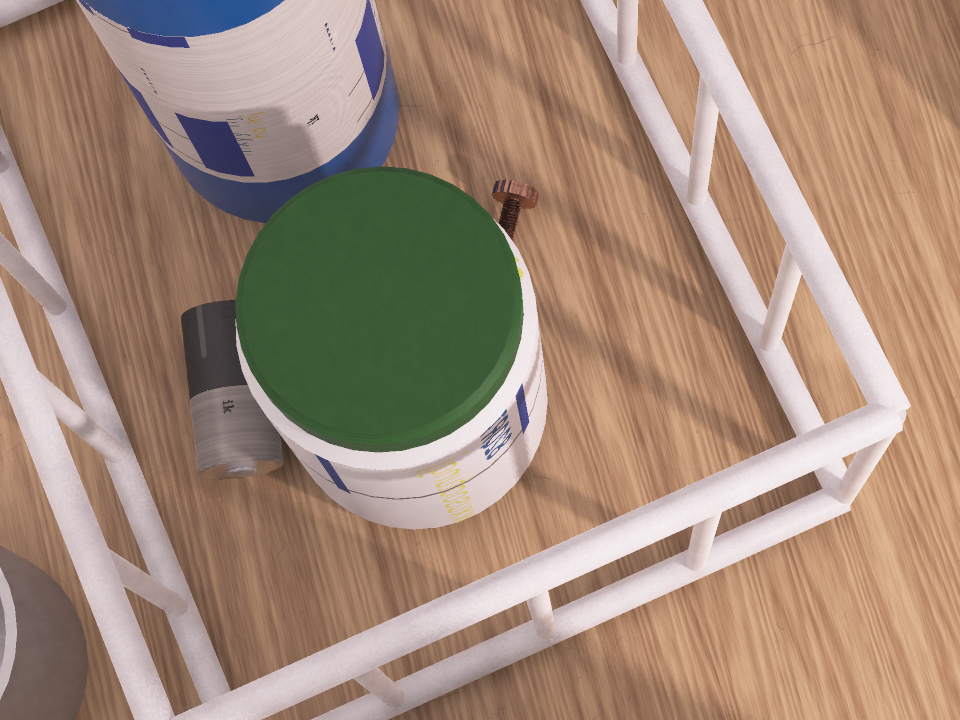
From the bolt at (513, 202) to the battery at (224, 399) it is 10.9 centimetres.
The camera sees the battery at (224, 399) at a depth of 61.6 centimetres.
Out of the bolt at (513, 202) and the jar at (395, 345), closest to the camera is the jar.
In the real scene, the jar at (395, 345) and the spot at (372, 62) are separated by 11.4 centimetres, point to point.
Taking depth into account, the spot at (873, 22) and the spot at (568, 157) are 10.7 centimetres apart.
